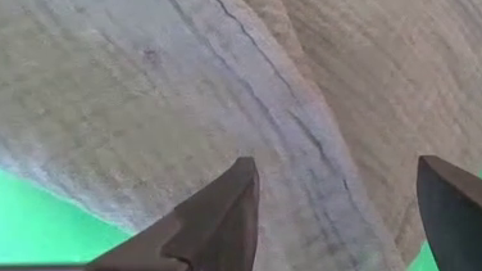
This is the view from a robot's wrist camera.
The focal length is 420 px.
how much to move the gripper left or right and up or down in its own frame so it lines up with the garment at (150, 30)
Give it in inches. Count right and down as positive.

[-2.2, -1.4]

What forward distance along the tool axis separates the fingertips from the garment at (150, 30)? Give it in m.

0.032

